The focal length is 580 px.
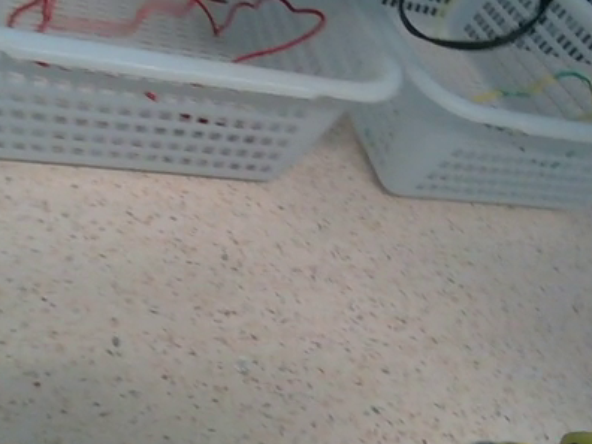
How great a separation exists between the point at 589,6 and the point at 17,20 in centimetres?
48.0

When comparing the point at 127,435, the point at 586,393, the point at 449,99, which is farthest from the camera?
the point at 586,393

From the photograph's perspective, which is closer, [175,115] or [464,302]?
[175,115]

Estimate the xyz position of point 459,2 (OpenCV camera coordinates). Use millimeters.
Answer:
(175, -236, 647)

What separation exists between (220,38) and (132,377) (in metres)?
0.316

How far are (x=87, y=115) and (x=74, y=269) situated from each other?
0.079 meters

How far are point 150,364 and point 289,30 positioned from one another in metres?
0.268

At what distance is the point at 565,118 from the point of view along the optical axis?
529 mm

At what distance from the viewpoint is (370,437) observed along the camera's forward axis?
0.286 meters

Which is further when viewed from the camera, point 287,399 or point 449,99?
point 449,99

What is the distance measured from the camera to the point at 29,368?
249mm

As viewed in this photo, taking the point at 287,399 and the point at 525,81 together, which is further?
the point at 525,81

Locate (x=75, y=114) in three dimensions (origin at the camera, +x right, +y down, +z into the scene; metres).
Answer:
(-0.111, -0.054, 0.287)

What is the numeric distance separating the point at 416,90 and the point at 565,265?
197 millimetres

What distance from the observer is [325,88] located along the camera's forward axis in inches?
11.51

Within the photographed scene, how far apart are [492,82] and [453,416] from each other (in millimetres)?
393

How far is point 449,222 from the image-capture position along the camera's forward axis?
433mm

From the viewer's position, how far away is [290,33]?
0.427m

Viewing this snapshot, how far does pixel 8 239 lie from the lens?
11.44 inches

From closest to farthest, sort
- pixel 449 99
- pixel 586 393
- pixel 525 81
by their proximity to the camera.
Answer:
pixel 449 99
pixel 586 393
pixel 525 81

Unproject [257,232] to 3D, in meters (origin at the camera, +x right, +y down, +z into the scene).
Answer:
(-0.024, 0.007, 0.357)

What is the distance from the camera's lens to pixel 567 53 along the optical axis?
0.542 m

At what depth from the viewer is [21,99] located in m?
0.270
